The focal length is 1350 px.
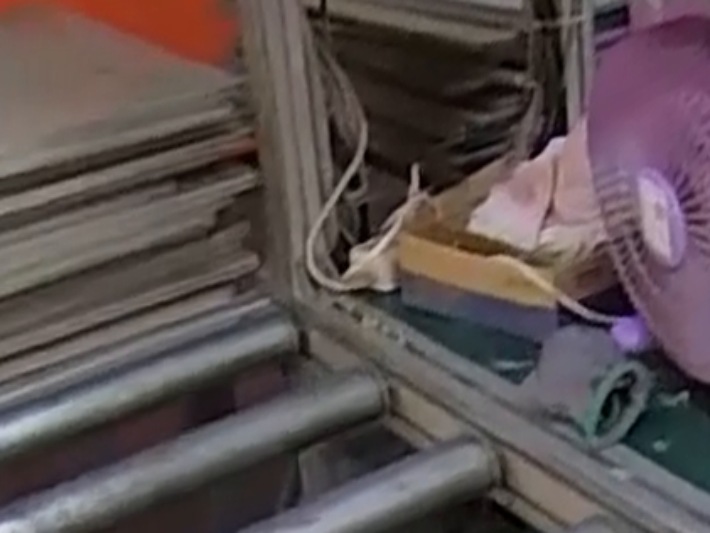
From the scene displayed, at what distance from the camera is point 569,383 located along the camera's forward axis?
100.9 centimetres

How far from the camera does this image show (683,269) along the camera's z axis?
0.957m

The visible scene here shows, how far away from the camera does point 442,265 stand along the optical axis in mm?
1200

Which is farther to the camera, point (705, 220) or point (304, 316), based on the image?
point (304, 316)

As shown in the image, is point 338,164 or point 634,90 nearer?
point 634,90

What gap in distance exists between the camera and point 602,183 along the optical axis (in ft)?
3.664

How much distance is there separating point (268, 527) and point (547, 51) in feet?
2.314

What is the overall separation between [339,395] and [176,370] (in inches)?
6.84

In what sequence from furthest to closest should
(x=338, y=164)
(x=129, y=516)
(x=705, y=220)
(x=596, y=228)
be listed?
(x=338, y=164), (x=596, y=228), (x=129, y=516), (x=705, y=220)

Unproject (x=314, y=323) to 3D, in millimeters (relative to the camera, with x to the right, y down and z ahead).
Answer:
(-39, 54, 1295)

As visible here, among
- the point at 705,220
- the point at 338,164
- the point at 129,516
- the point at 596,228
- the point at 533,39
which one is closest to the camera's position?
the point at 705,220

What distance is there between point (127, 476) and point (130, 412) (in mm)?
166

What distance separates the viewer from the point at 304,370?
4.207 feet

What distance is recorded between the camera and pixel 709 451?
97.3 centimetres

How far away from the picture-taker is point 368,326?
123.6 centimetres

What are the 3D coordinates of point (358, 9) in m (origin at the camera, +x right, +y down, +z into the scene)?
(0.004, -0.290, 1.517)

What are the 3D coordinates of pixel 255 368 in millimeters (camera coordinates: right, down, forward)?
(-95, 97, 1280)

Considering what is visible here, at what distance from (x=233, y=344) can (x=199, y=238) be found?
120 millimetres

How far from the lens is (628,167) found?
105.1 cm

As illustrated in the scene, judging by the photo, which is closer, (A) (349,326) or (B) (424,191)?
(A) (349,326)

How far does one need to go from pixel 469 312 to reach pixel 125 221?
1.080 ft

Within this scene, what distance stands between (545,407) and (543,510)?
0.087 meters

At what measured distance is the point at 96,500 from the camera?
1.047 m
